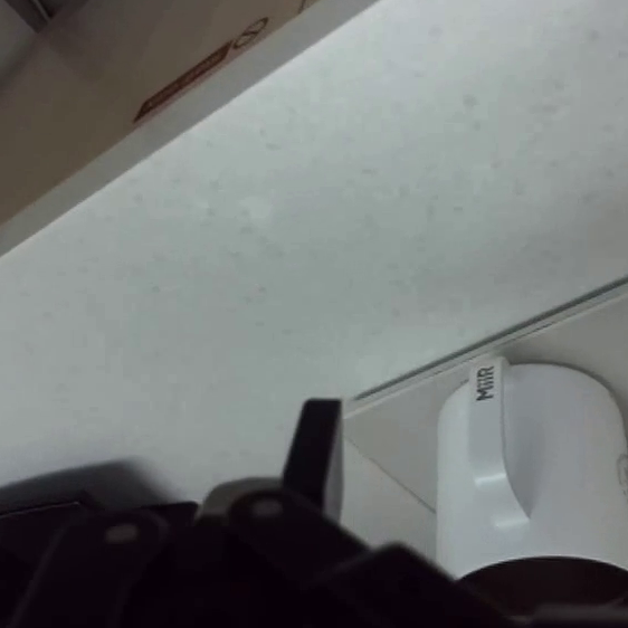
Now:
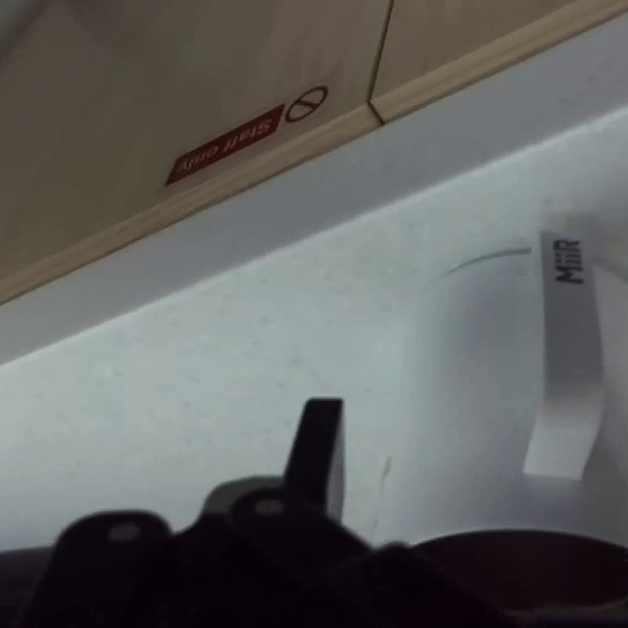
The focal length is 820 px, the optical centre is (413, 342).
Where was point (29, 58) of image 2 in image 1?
[19, 88]
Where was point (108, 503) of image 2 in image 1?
[98, 414]
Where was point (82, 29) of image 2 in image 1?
[65, 55]
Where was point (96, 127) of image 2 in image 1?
[76, 108]
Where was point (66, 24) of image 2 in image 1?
[52, 56]
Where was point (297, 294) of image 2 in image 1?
[241, 154]
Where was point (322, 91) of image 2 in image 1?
[263, 20]
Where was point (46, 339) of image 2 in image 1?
[30, 233]
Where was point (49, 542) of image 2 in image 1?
[47, 470]
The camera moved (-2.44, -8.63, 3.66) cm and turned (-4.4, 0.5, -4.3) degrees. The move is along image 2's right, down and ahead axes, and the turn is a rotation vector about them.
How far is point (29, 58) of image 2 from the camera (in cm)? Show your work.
Same point in image 1: (19, 88)
Lens distortion: small
Without the rotation = (19, 88) rotated by (4.4, -0.5, 4.3) degrees = (22, -15)
Shift in y = -15 - 58 = -73 px
Pixels from centre = -15 - 342 = -357 px
Depth = (focal length * move down - pixels from centre * move ahead) / shift = (820 * (-8.63) - (-357) * 3.66) / (-73) = (-7076.6 - (-1306.62)) / (-73) = -5769.98 / (-73) = 79.0 cm
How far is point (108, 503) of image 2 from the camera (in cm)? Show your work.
Same point in image 1: (98, 414)
Lens distortion: small
Without the rotation = (98, 414) rotated by (4.4, -0.5, 4.3) degrees = (88, 327)
Shift in y = 327 - 503 = -176 px
Pixels from centre = 327 - 342 = -15 px
Depth = (focal length * move down - pixels from centre * move ahead) / shift = (820 * (-8.63) - (-15) * 3.66) / (-176) = (-7076.6 - (-54.9)) / (-176) = -7021.7 / (-176) = 39.9 cm
